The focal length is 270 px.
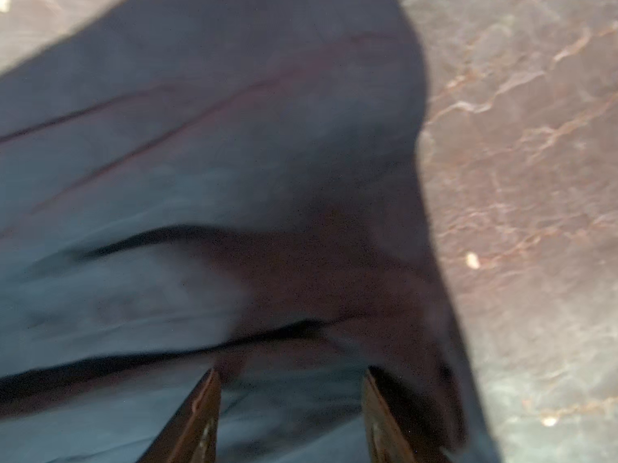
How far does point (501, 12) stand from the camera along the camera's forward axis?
4.15 inches

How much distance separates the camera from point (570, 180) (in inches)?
4.24

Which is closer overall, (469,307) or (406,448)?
(406,448)

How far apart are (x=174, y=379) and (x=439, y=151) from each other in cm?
13.5

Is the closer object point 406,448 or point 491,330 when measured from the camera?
point 406,448

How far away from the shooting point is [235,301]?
10.8 centimetres

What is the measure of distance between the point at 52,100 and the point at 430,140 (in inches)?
6.21

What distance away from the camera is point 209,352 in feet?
0.36

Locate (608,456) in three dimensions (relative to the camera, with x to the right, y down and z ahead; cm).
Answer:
(11.2, 7.9, 11.3)

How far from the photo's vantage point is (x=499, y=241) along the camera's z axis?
11.0 centimetres

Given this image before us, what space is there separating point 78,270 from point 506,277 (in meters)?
0.17

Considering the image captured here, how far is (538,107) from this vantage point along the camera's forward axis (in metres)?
0.11

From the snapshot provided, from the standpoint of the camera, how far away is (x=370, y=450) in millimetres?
90

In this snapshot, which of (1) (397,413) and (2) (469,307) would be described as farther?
(2) (469,307)

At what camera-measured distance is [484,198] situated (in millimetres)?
109

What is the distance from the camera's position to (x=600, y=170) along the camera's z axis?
107 millimetres

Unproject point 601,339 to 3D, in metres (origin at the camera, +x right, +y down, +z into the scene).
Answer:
(0.108, 0.038, 0.111)

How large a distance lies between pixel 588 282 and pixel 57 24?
0.780 feet

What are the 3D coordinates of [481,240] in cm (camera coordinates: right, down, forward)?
(6.5, 0.3, 11.0)

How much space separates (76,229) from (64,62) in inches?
2.81

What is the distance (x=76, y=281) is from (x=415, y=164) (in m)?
0.14
